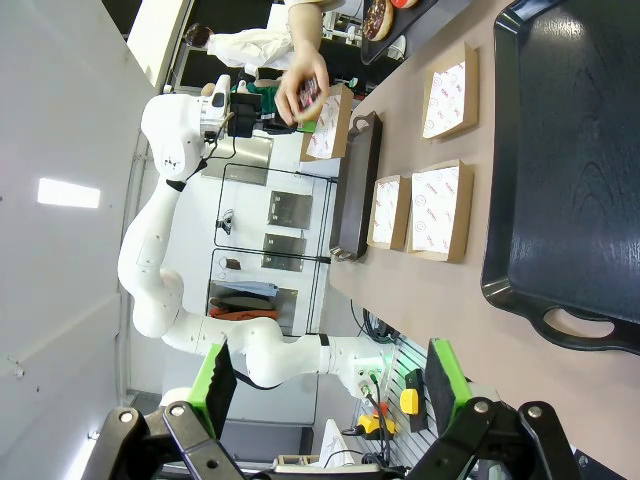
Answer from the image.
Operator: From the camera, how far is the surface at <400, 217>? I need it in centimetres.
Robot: About 67.9 cm.
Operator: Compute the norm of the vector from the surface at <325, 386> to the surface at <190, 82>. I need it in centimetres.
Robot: About 411.8 cm.
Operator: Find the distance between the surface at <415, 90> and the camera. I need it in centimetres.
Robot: About 70.0 cm.
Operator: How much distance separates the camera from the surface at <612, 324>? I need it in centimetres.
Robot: About 23.3 cm.
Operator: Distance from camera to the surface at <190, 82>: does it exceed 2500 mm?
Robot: Yes.
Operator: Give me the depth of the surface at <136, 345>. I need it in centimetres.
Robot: About 386.0 cm.
